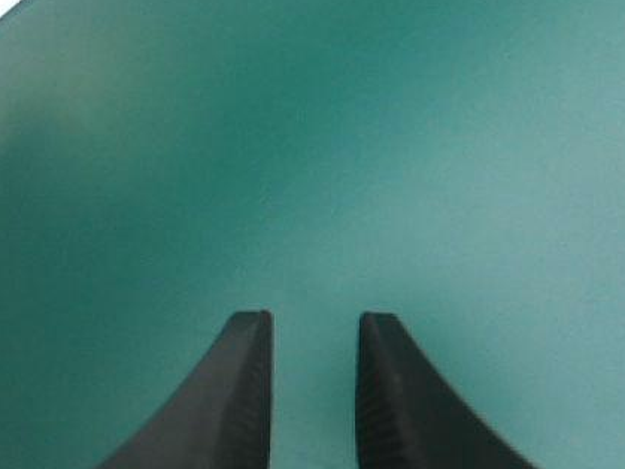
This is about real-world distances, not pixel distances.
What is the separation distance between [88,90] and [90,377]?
0.369 feet

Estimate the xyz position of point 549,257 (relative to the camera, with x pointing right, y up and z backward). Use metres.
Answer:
(0.085, -0.008, -0.268)

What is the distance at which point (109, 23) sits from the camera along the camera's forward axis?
298mm

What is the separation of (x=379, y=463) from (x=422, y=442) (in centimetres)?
1.7

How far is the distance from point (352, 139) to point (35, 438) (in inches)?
6.39

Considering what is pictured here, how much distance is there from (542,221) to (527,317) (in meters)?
0.035

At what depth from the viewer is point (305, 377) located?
0.888ft

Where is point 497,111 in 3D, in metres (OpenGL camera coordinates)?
(0.070, 0.046, -0.276)

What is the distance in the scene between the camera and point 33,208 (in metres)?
0.292

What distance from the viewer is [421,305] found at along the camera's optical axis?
269mm

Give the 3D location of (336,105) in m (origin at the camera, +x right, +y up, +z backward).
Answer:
(0.009, 0.050, -0.283)

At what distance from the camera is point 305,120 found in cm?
28.4

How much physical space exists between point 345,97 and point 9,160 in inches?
5.41

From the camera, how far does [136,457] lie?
7.9 centimetres

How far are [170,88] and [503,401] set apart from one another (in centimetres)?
17.1

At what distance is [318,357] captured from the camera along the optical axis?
0.271 metres

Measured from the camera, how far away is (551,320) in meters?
0.266

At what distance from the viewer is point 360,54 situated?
0.285 metres
